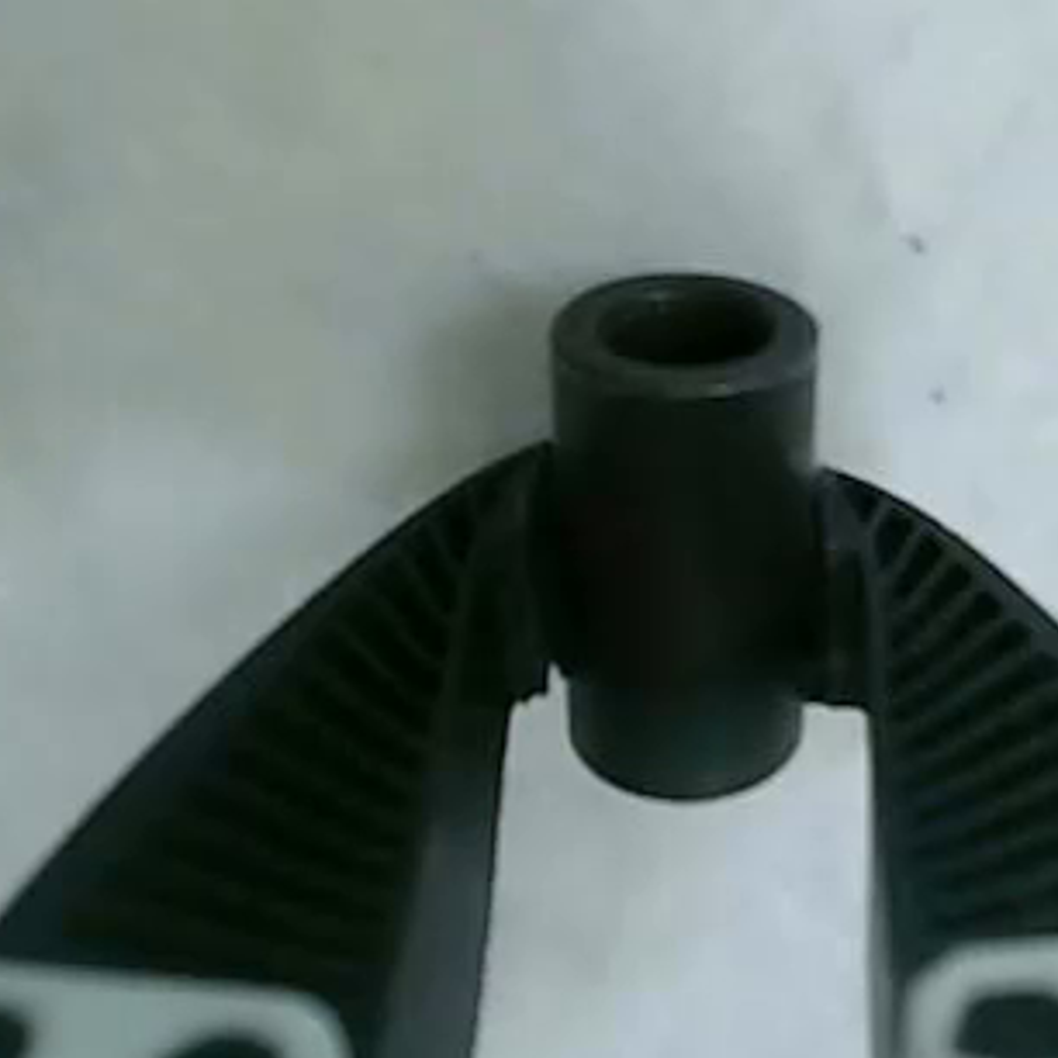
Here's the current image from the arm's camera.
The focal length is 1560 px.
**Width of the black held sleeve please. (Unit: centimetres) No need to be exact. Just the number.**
2

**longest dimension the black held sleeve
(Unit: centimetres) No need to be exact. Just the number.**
4

